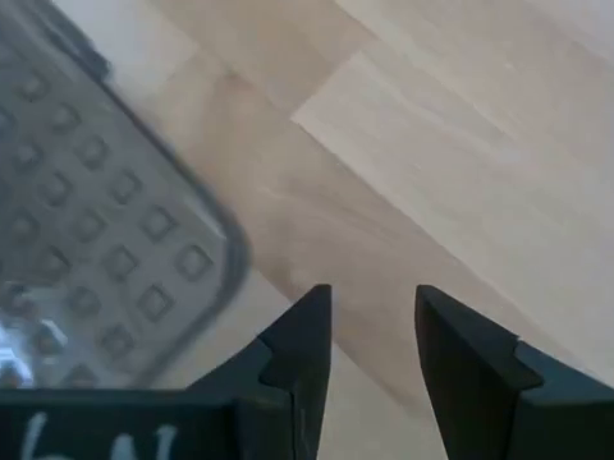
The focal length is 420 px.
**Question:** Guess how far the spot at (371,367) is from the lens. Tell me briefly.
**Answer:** Approximately 134 millimetres.

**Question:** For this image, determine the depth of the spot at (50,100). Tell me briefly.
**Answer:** About 157 millimetres.

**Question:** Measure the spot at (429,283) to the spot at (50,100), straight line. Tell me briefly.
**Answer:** Close to 152 millimetres.

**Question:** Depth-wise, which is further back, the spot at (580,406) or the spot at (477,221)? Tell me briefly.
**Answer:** The spot at (477,221) is deeper.

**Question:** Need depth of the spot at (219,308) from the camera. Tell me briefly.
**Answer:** I'd say 138 millimetres.

